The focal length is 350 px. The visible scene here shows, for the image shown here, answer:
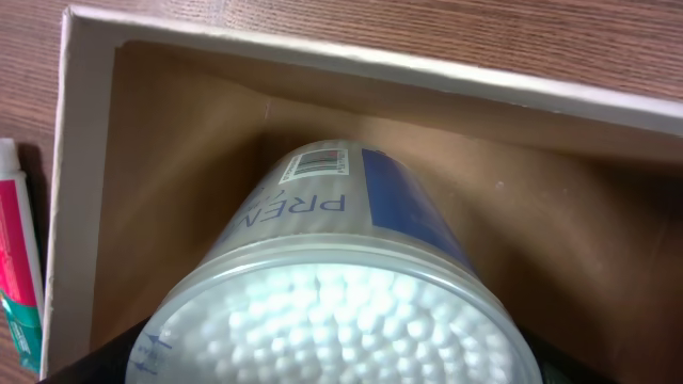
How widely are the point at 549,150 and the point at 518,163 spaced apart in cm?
1.3

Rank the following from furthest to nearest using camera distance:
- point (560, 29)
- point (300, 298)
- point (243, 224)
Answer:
point (560, 29) → point (243, 224) → point (300, 298)

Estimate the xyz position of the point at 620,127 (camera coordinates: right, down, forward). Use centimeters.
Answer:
(5.9, -1.3, 7.2)

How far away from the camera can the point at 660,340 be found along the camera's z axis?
15.0cm

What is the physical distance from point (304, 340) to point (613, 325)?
16.1 centimetres

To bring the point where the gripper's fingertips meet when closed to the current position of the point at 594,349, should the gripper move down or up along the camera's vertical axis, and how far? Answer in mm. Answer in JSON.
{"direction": "down", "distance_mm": 37}

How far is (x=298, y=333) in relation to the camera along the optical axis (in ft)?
0.20

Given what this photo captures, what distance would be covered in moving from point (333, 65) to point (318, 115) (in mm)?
96

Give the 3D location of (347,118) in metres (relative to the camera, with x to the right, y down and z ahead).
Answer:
(0.004, -0.034, 0.164)

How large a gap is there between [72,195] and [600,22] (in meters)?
0.19

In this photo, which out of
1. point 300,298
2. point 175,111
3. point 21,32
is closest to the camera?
point 300,298

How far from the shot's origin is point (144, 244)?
102mm

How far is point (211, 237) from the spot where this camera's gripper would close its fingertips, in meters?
0.07

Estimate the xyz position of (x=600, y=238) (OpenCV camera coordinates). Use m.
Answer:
(0.114, 0.021, 0.149)

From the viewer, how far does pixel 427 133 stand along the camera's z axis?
6.21 inches

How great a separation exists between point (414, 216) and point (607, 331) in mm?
136

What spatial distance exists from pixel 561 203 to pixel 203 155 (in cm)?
15.0

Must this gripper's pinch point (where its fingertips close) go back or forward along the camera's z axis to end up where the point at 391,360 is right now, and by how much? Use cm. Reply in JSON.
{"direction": "back", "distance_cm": 3.1}

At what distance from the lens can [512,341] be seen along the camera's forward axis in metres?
0.06

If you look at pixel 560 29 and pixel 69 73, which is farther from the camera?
pixel 560 29

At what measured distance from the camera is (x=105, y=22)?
70mm

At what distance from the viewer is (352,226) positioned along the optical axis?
0.07 meters

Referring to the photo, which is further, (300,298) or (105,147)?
(105,147)

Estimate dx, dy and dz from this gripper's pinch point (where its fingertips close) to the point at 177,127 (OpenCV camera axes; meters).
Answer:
(-0.049, -0.054, 0.011)

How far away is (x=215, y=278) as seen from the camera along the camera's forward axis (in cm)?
6.1

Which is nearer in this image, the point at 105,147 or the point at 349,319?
the point at 349,319

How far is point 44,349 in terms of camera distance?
82mm
